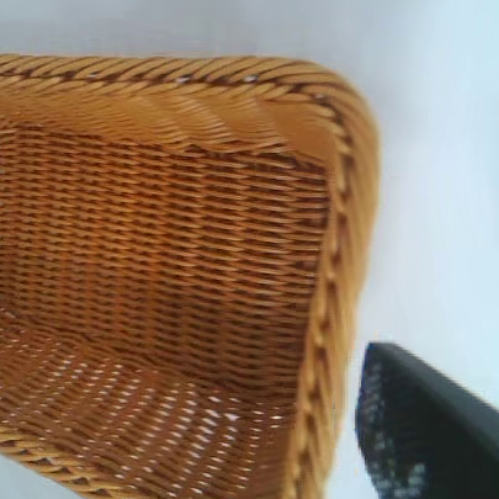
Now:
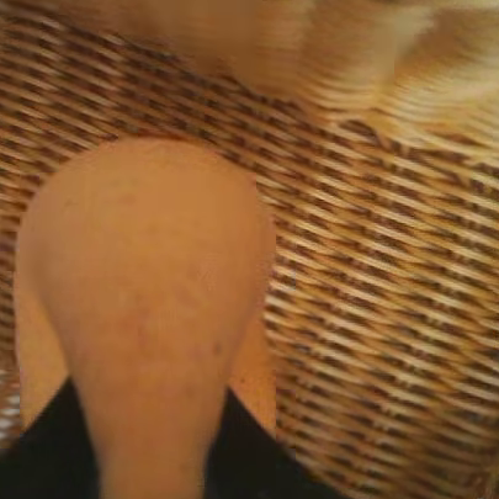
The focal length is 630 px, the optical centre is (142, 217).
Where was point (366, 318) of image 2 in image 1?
[231, 260]
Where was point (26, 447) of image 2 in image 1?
on the gripper
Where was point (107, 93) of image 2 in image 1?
[73, 164]
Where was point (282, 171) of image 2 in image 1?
[166, 184]
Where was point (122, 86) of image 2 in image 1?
[80, 158]
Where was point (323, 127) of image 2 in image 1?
[179, 154]
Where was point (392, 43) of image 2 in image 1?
[143, 110]
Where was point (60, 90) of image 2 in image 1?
[50, 169]
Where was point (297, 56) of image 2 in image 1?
[130, 122]
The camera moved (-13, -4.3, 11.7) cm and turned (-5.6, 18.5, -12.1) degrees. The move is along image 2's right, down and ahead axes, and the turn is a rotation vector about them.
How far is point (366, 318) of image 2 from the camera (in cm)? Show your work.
In image 1: (231, 260)
Lens distortion: small
Without the rotation = (231, 260) rotated by (5.6, -18.5, 12.1) degrees = (23, 194)
Disparity in x = 23 - 366 = -343 px
Pixels from centre = 23 - 142 = -119 px
Depth = (focal length · move right - pixels from centre · move ahead) / disparity = (630 · (-13) - (-119) · 11.7) / (-343) = (-8190 - (-1392.3)) / (-343) = -6797.7 / (-343) = 19.8 cm
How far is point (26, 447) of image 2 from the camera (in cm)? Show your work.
In image 1: it moves with the camera, so can't triangulate
Depth ≈ 8.0 cm
